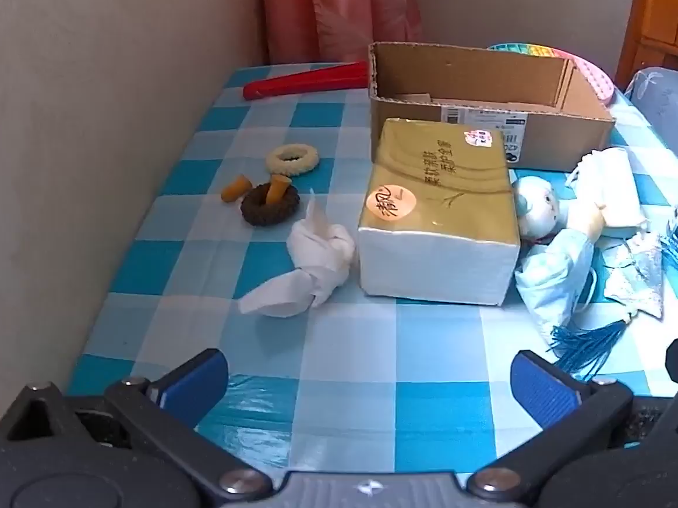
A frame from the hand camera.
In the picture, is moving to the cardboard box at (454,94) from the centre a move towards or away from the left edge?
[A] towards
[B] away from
[B] away from
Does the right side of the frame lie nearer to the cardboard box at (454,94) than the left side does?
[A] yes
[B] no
[A] yes
